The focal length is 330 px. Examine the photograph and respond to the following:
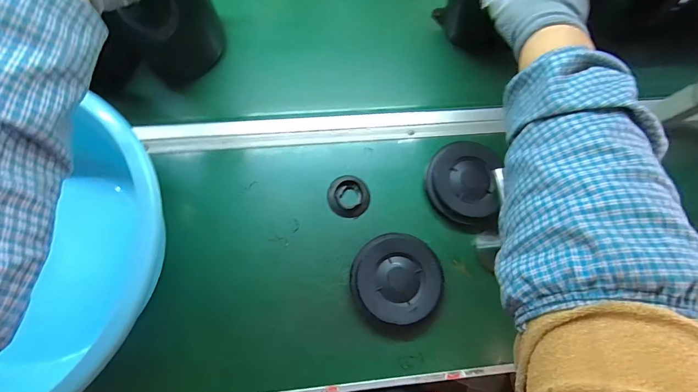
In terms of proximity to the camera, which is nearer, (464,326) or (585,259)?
(585,259)

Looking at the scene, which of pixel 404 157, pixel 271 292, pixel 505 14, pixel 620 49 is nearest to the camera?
pixel 505 14

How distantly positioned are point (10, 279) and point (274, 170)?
1.088 ft

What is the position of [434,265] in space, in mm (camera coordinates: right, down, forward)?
(112, 91, 438)

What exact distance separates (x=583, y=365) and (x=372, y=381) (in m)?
0.299

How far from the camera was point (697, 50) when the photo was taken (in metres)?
0.515

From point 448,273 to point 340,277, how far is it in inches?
6.03

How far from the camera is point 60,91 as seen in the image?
210 mm

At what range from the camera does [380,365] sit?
1.373 feet

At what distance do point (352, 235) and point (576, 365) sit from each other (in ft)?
1.017

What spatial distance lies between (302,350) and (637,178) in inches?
15.17

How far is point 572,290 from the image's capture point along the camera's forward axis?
204 millimetres

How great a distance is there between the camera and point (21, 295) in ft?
0.586

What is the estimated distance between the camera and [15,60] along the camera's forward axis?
0.620 ft

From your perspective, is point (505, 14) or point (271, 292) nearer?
point (505, 14)

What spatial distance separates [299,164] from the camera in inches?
19.27

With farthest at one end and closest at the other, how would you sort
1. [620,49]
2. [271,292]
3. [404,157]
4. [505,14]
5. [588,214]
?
[620,49]
[404,157]
[271,292]
[505,14]
[588,214]

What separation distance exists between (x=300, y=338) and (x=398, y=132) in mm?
327

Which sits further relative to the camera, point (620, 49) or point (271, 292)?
point (620, 49)

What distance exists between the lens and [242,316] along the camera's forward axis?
0.437 metres

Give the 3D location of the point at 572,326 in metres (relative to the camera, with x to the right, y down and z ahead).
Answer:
(0.130, 0.076, 0.193)

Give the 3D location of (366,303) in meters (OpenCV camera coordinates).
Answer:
(0.022, 0.136, 0.420)

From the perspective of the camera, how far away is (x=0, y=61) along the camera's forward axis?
0.184 metres
